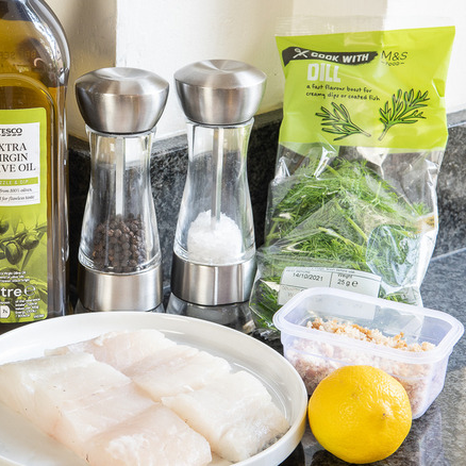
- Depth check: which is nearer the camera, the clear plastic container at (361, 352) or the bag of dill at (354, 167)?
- The clear plastic container
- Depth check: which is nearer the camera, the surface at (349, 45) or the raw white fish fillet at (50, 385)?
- The raw white fish fillet at (50, 385)
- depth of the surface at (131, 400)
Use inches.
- 30.4 inches
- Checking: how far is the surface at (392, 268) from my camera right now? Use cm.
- 88.7 centimetres
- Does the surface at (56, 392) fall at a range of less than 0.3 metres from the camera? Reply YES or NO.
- NO
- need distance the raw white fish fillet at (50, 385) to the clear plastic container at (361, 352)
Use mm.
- 186 millimetres
